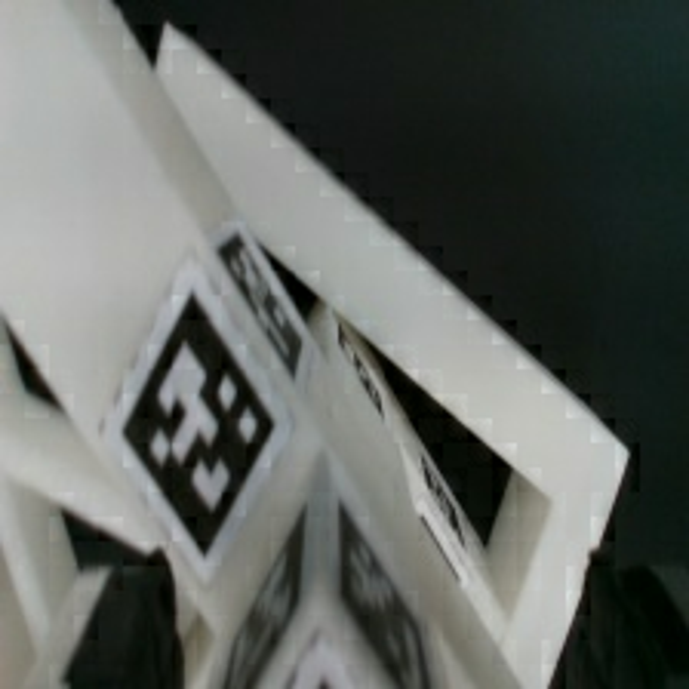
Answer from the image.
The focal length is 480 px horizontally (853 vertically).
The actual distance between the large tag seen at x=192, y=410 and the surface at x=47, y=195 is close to 32 millimetres.
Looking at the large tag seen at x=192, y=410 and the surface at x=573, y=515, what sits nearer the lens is the large tag seen at x=192, y=410.
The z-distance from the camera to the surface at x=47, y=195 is 83 millimetres.
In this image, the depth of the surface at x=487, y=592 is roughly 169 millimetres.
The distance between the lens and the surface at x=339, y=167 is 175 millimetres.
